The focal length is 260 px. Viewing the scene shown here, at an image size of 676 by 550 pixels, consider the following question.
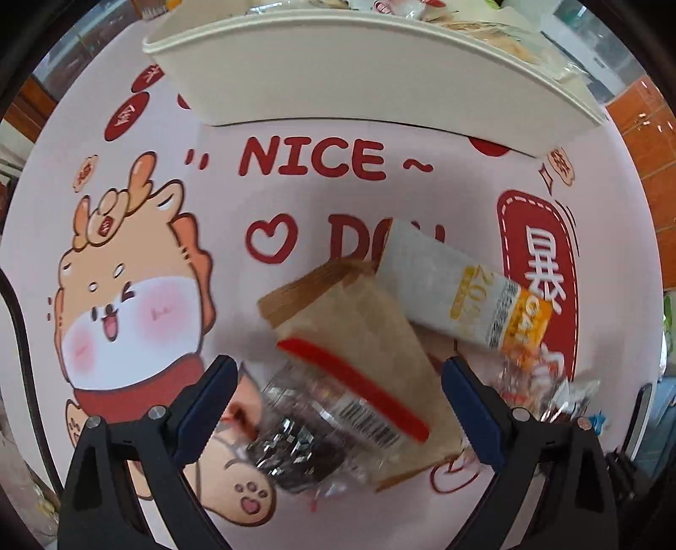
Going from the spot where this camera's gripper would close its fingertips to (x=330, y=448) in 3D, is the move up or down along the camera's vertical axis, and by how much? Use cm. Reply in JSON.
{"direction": "down", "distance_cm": 4.3}

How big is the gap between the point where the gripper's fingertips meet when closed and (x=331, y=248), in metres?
0.056

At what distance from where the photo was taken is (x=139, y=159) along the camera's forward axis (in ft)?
0.453

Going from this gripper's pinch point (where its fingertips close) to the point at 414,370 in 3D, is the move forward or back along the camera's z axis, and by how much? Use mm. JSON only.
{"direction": "back", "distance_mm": 24}

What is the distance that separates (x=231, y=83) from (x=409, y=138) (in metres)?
0.119

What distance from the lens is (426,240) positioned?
4.89 inches

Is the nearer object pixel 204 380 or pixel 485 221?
pixel 204 380

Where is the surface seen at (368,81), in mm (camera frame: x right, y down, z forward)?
(18, -113, 110)

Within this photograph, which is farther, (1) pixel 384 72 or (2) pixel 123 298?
(2) pixel 123 298

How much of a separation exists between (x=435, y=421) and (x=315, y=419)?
5.8cm

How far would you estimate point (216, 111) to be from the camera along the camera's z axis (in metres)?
0.125

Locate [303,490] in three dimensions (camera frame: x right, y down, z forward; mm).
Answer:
(-16, 103, 102)

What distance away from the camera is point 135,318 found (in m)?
0.126

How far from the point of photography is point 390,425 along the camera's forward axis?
0.108 m

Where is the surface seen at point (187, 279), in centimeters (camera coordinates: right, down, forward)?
(-8.5, -0.4, 13.1)

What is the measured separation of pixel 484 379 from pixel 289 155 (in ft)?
0.603

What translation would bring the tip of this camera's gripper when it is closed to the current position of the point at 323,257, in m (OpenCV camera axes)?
(-0.007, -0.051, 0.007)

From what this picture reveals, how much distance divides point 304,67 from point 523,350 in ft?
0.645

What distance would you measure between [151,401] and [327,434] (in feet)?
0.367

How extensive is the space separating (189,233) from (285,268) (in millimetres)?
64

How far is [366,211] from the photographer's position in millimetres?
142

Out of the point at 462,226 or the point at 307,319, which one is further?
the point at 462,226

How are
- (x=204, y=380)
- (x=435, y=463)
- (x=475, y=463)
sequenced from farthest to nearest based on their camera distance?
(x=475, y=463), (x=435, y=463), (x=204, y=380)

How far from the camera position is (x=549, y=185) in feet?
0.521

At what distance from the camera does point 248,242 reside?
136 millimetres

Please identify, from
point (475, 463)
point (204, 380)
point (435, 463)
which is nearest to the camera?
point (204, 380)

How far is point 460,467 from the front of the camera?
0.128m
